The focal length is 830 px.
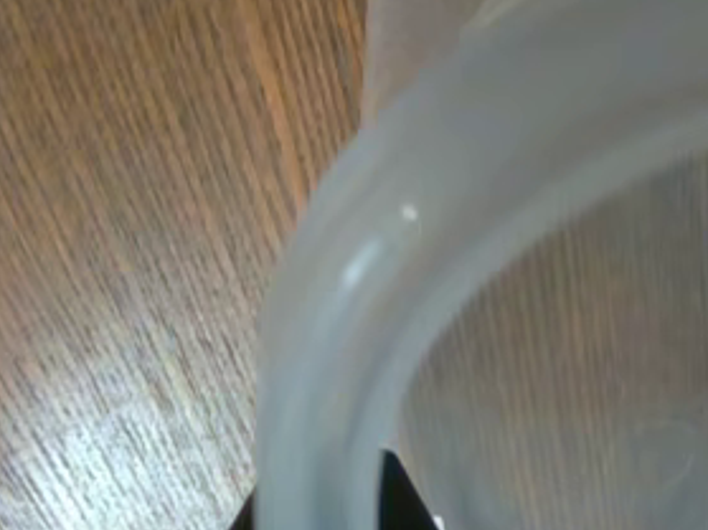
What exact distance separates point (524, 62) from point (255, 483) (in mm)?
106

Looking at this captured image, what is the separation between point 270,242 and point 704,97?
0.081 meters

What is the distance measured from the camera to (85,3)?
0.132 metres

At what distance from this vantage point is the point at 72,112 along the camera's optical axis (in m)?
0.141

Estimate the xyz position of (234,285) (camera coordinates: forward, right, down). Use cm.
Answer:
(15.9, -2.3, 0.4)

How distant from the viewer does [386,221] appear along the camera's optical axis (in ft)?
0.497

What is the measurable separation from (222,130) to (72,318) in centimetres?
5.1

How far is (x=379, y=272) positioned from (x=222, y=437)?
52 mm

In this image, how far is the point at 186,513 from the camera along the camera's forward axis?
18.8 cm

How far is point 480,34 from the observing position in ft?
0.439

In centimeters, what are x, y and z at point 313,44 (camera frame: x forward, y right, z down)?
(13.5, -0.7, -3.7)

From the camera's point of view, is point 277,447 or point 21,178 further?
point 277,447

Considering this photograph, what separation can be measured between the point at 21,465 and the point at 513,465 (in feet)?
0.351

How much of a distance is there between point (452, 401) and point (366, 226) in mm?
45

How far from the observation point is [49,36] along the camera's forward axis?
0.135m

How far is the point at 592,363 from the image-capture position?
0.559 ft

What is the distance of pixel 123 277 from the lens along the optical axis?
15.8 cm

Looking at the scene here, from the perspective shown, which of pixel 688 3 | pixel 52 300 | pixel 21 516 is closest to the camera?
pixel 688 3

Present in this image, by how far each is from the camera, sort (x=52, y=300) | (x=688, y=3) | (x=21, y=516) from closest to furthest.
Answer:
(x=688, y=3)
(x=52, y=300)
(x=21, y=516)

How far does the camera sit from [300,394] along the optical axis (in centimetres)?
17.0

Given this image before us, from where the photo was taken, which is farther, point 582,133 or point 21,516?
point 21,516

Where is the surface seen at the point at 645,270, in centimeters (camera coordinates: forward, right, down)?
(15.9, 5.6, 0.1)

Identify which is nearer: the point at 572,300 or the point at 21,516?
the point at 572,300
